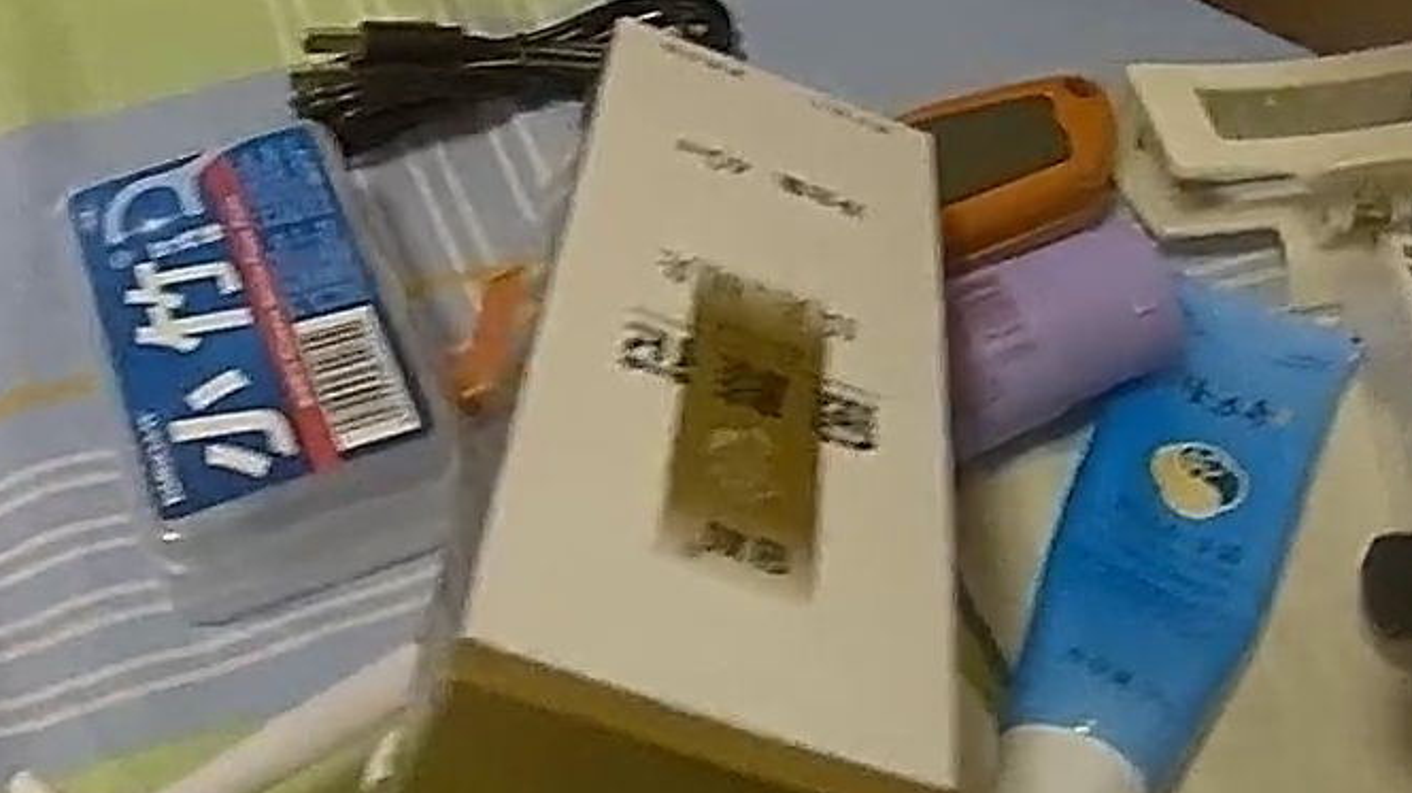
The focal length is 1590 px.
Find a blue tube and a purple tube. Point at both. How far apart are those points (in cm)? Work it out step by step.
Blue tube: at (1196, 470), depth ~ 28.0 cm
Purple tube: at (1043, 328), depth ~ 27.2 cm
Offset across the image ~ 4.1 cm
Depth offset = 28.0 - 27.2 = 0.8 cm
Total distance = sqrt(offset across the image**2 + depth offset**2) = sqrt(4.1**2 + 0.8**2) = 4.2 cm
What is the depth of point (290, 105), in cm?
33.0
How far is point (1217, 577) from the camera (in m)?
0.26
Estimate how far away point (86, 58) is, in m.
0.34
